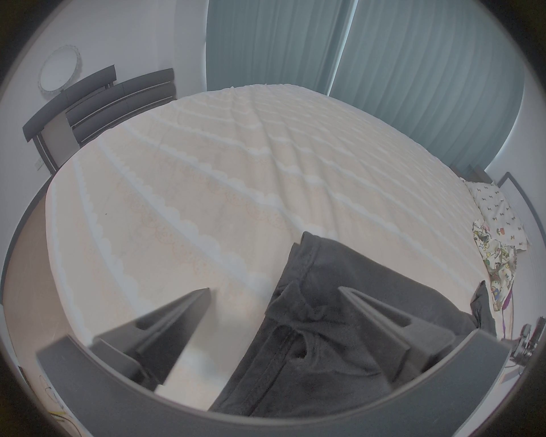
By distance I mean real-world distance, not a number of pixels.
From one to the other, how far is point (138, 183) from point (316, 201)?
233mm

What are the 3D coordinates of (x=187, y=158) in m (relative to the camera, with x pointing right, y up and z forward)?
(-0.126, 0.088, 0.191)

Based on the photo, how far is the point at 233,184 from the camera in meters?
0.172

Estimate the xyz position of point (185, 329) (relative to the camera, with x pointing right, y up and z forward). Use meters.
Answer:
(-0.048, -0.062, 0.063)

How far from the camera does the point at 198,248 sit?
122mm

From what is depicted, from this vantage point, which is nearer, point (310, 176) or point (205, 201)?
point (205, 201)

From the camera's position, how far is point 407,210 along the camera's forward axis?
0.688 feet

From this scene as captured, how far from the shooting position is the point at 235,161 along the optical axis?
19.9 centimetres

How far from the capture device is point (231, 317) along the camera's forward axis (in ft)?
0.314

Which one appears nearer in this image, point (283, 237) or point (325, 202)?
point (283, 237)

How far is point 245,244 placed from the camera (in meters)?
0.131

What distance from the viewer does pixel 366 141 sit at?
0.360 meters

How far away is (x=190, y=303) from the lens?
7.1cm

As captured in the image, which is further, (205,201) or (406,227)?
(406,227)

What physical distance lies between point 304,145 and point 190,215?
0.232 metres

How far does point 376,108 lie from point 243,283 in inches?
63.67

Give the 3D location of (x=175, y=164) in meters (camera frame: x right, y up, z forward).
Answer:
(-0.139, 0.076, 0.180)

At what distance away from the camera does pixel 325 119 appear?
0.401 m

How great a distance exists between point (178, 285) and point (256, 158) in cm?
18.6

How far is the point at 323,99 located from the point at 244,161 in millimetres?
838

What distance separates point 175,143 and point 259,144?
150mm

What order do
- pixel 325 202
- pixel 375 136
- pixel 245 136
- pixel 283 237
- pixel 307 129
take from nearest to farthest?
pixel 283 237 < pixel 325 202 < pixel 245 136 < pixel 307 129 < pixel 375 136

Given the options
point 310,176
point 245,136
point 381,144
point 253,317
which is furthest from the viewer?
point 381,144
